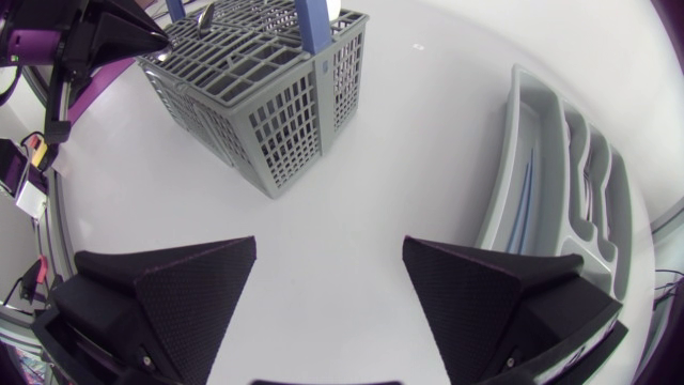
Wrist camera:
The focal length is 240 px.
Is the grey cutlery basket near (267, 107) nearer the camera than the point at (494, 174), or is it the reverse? The grey cutlery basket near (267, 107)
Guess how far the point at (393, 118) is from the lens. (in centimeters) Approx. 26.8 centimeters
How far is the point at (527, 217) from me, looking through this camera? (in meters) Approx. 0.195 meters
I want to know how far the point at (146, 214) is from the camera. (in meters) Approx. 0.214 meters
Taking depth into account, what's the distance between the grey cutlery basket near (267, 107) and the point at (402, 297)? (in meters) Approx. 0.172 meters
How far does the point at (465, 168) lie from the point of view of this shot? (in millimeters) Approx. 233 millimeters
